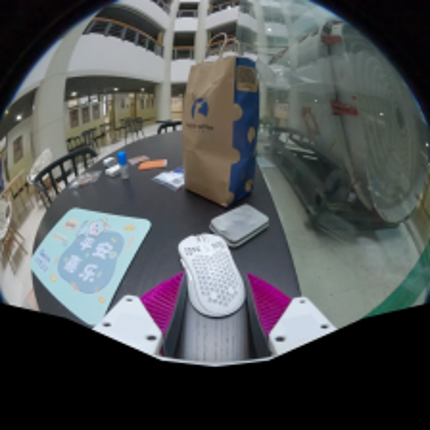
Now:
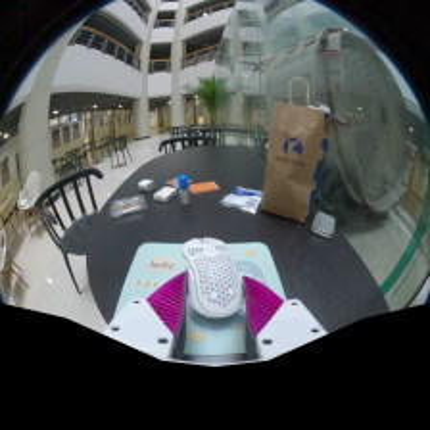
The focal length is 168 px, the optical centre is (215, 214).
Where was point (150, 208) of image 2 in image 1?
[99, 181]
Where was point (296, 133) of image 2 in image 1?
[203, 91]
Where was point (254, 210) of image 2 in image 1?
[177, 187]
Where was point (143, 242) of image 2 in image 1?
[73, 208]
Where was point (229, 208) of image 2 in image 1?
[157, 184]
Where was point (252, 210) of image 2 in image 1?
[175, 187]
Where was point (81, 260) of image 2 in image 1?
hidden
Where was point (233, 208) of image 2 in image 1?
[160, 184]
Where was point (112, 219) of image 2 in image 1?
[71, 190]
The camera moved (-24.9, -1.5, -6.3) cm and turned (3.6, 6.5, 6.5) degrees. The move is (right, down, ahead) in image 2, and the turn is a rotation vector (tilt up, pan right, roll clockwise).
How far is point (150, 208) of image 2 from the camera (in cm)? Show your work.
Match in image 1: (99, 181)
Lens distortion: too large to triangulate
Depth: about 46.5 cm
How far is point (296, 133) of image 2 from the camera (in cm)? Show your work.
Match in image 1: (203, 91)
Lens distortion: too large to triangulate
Depth: about 30.5 cm
